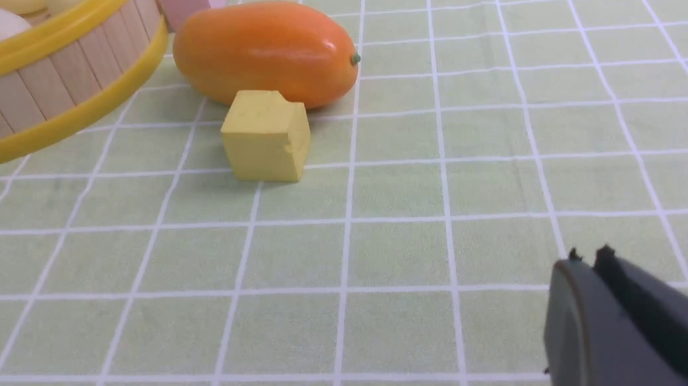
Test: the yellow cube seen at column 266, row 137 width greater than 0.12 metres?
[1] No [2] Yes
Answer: [1]
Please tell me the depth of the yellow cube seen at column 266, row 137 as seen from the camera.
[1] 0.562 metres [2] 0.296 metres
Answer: [2]
